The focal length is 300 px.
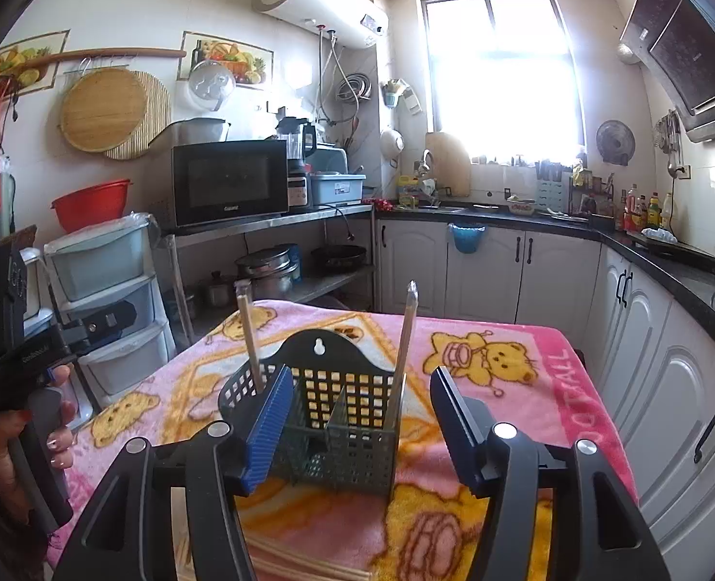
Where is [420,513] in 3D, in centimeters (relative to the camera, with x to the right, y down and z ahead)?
(6.3, 22.2, 23.1)

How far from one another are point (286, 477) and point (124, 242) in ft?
2.424

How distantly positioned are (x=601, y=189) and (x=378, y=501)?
196.7 cm

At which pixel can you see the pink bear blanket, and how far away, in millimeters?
[509, 367], 460 millimeters

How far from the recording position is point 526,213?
149.4 cm

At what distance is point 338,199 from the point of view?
1472 millimetres

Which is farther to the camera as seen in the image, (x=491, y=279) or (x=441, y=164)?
(x=441, y=164)

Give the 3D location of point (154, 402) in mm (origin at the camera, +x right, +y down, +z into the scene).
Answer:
(-347, 187, 391)

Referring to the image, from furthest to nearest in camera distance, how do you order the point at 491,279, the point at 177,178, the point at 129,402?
the point at 491,279 → the point at 177,178 → the point at 129,402

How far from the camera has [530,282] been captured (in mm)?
1305

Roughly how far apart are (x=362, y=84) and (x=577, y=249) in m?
1.602

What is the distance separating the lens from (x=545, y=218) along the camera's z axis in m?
1.339

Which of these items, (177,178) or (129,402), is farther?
(177,178)

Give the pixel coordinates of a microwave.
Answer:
(229, 181)

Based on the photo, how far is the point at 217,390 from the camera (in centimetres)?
43.7

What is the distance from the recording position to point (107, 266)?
592 mm

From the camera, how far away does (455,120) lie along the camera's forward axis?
182.3 centimetres

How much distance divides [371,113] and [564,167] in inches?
52.13

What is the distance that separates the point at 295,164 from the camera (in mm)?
1164

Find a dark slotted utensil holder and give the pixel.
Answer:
[335,425]
